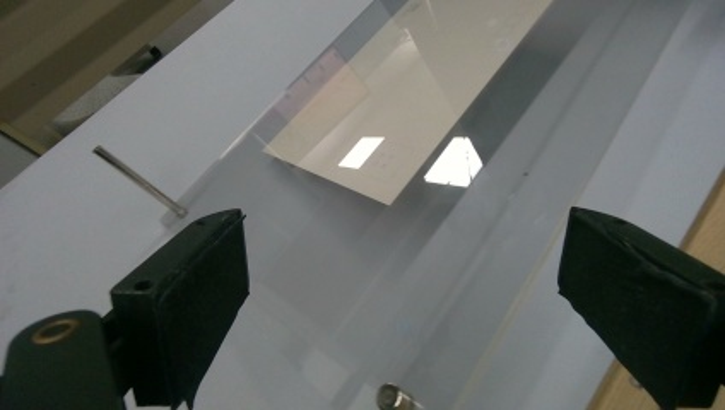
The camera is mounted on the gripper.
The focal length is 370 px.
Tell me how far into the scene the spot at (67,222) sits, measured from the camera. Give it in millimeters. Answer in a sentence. In camera coordinates, the spot at (67,222) has a depth of 313 millimeters.
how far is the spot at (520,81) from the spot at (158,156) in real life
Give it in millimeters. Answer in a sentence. The real-world distance between the spot at (158,156) and the spot at (520,81) is approximately 298 millimeters.
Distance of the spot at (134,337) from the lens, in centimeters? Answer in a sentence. Measured from the camera, the spot at (134,337) is 6.1 centimeters away.
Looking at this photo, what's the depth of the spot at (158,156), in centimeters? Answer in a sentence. The camera sees the spot at (158,156) at a depth of 32.4 centimeters.
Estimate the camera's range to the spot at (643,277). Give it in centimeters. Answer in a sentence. In camera coordinates, the spot at (643,277) has a depth of 6.8 centimeters.
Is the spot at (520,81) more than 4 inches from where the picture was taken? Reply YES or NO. YES
